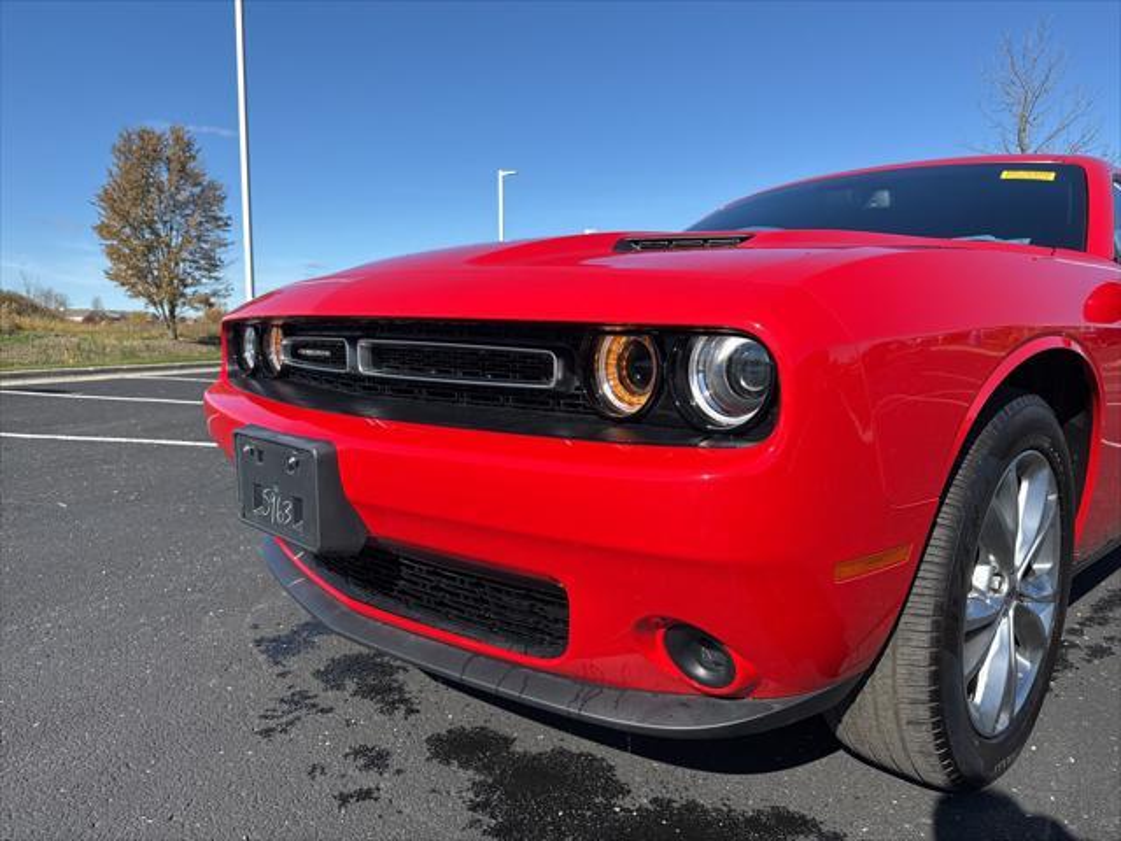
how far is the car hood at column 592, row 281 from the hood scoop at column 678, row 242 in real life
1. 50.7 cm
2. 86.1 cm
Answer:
1
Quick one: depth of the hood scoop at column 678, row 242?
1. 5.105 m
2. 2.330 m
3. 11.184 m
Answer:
2
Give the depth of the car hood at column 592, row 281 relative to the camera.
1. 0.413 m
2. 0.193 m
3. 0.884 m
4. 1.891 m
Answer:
4
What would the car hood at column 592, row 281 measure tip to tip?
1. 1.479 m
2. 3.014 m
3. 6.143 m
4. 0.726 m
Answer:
1
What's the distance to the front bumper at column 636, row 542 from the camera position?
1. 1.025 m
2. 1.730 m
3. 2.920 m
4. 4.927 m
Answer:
2
